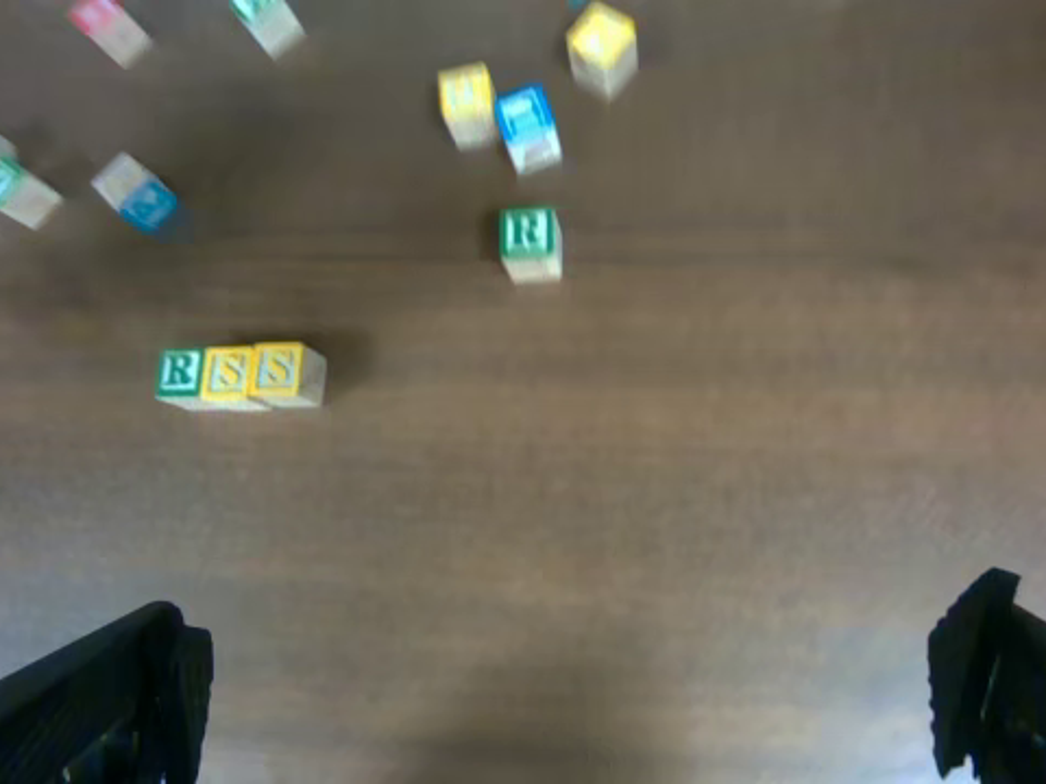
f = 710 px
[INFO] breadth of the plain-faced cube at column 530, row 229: 3.3cm
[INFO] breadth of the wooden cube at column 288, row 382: 3.9cm
